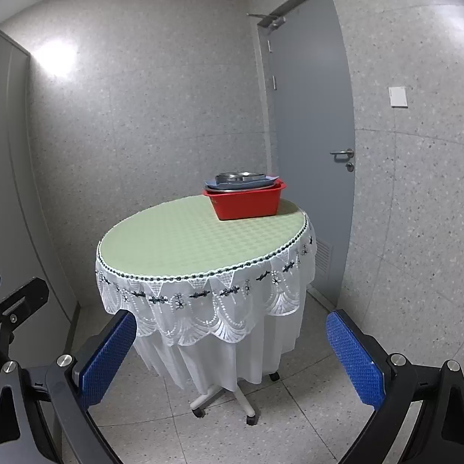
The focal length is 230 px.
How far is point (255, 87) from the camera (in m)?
1.518
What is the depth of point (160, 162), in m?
1.543
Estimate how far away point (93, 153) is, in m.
1.330
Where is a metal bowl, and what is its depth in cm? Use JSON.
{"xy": [225, 180], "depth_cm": 61.9}
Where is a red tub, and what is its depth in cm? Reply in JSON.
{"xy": [245, 204], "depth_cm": 58.3}
